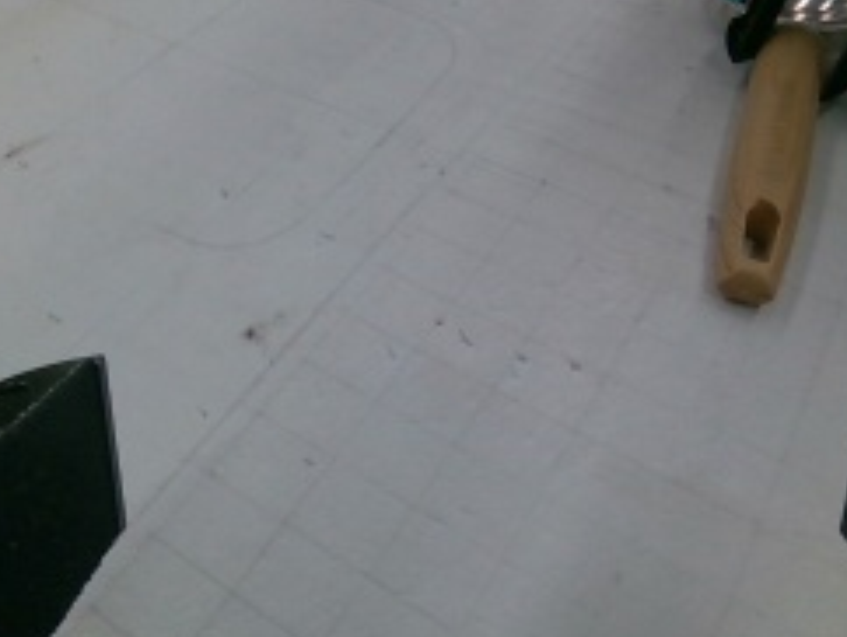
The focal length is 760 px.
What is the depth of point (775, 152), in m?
0.234
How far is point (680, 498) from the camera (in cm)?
18.5
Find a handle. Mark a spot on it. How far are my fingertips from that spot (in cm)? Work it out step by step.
Where the fingertips would meet: at (471, 397), depth ≈ 11.4 cm
Handle: at (778, 117), depth ≈ 24.3 cm
Ahead = object depth − fingertip depth = 24.3 − 11.4 = 12.9 cm
Right of the fingertips ≈ 11.0 cm
Down from the fingertips ≈ -8.1 cm
Straight-line distance = √(ahead² + right² + down²) = √(12.9² + 11.0² + (-8.1)²) = 18.8 cm
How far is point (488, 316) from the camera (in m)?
0.218
